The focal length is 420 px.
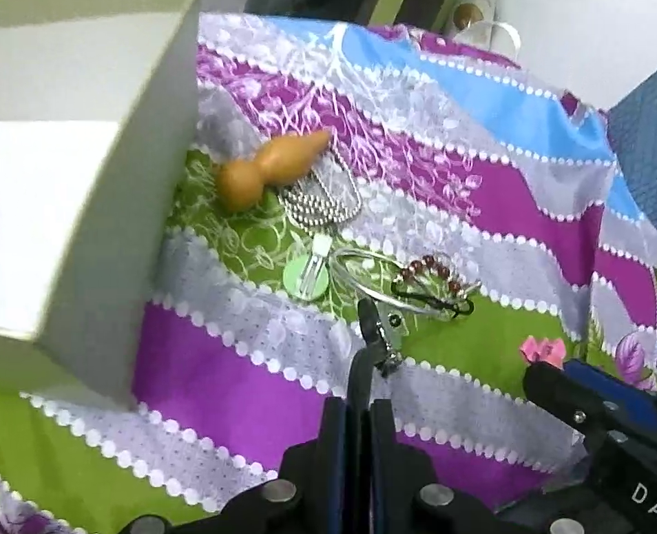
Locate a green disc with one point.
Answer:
(308, 278)

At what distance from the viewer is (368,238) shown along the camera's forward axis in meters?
0.25

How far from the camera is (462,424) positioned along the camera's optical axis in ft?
0.69

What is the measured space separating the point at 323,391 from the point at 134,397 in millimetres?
89

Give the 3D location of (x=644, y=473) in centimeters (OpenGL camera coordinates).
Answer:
(8.4, -5.3, -7.9)

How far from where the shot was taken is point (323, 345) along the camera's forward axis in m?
0.21

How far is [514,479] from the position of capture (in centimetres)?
21.1

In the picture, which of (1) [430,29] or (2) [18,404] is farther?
(1) [430,29]

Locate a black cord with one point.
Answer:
(360,391)

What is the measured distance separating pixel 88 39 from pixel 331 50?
0.662ft

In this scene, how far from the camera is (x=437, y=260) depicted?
0.852 feet

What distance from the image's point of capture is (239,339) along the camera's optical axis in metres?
0.20

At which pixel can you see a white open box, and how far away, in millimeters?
(98,233), 113 millimeters

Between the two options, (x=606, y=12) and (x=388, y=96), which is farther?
(x=606, y=12)

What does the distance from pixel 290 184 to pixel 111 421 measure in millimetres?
157

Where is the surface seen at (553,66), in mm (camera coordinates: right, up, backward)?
(372, 350, -587)

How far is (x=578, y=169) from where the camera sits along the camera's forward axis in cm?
31.9

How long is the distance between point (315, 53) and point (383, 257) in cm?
18.5

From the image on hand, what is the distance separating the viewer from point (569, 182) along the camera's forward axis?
327mm

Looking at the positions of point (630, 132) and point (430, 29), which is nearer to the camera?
point (630, 132)
